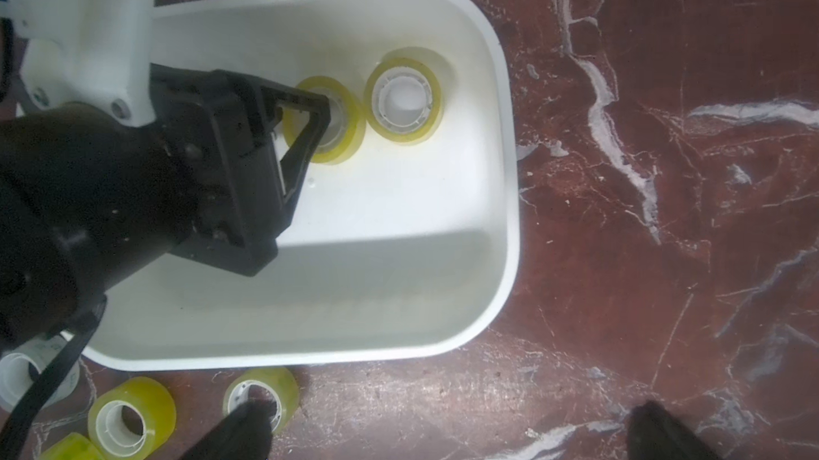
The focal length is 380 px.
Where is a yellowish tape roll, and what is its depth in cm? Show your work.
Pixel: (125, 446)
Edge pixels: (109, 390), (156, 449)
Apparent span = √((156 - 109)² + (449 - 390)²) = 75 px
True span ≈ 4.7 cm
Distance = focal length · true span / apparent span = 380 · 4.7 / 75 = 23.8 cm
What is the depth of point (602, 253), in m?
0.235
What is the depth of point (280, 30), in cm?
20.0
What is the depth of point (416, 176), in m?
0.239
